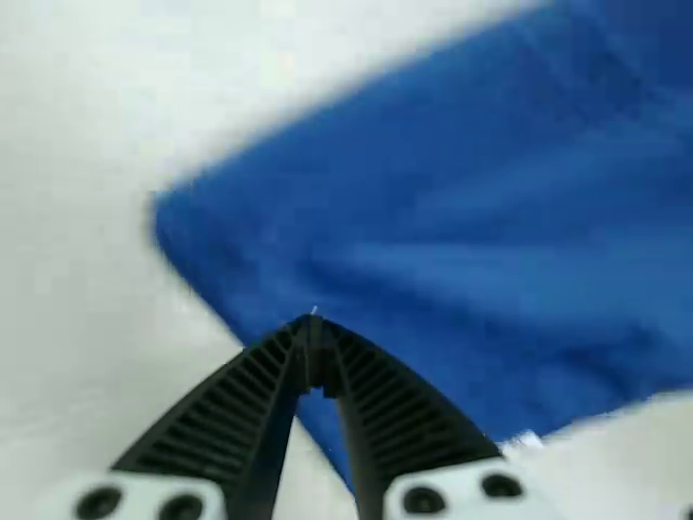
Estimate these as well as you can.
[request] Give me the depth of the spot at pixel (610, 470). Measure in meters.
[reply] 0.198
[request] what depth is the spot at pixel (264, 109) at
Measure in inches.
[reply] 6.1
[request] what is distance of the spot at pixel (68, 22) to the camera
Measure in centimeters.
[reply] 14.8
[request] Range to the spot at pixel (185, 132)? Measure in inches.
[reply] 6.2
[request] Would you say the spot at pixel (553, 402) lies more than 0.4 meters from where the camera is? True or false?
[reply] False.
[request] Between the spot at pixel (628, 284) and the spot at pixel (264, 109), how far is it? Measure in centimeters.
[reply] 15.1
